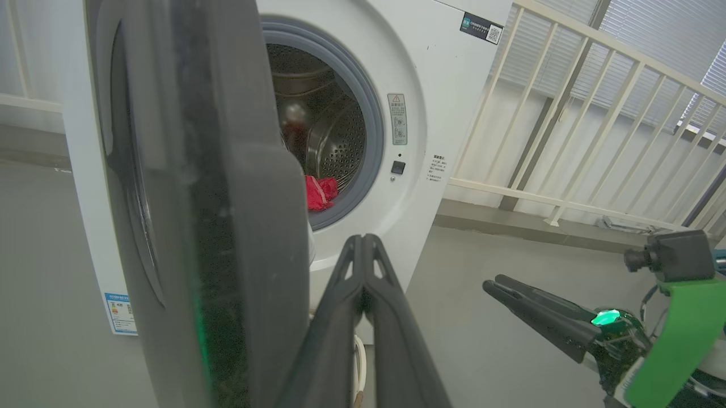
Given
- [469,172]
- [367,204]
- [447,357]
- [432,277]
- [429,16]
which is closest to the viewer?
[429,16]

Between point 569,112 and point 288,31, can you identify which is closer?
point 288,31

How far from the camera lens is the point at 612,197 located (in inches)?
59.09

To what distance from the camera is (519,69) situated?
118.6cm

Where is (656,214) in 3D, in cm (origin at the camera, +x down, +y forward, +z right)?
(-1.4, 155.8, 171.5)

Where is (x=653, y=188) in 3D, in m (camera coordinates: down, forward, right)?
(-0.155, 1.469, 1.601)

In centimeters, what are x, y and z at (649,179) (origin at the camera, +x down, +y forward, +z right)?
(-19.9, 143.1, 153.6)

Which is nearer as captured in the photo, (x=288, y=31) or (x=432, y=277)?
(x=288, y=31)

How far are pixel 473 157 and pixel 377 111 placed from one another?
3.699ft

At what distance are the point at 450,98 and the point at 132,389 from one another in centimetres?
69.0

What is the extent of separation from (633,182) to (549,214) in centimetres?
45.0

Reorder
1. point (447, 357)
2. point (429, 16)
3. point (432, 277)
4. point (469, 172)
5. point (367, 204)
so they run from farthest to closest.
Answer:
point (469, 172) > point (432, 277) > point (447, 357) > point (367, 204) > point (429, 16)

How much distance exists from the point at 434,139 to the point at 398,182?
9.0 centimetres

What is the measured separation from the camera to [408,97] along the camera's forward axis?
409 mm

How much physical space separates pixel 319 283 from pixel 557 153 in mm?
1418

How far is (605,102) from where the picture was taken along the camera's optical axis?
1.236m

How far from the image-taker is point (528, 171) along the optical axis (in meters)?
1.434

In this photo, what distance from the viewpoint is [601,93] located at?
1216mm

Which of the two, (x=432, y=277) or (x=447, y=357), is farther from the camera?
(x=432, y=277)

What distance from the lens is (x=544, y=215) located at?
1.587 metres

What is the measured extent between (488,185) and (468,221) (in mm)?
222

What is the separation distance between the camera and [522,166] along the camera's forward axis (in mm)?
1408

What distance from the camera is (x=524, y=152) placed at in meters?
1.389
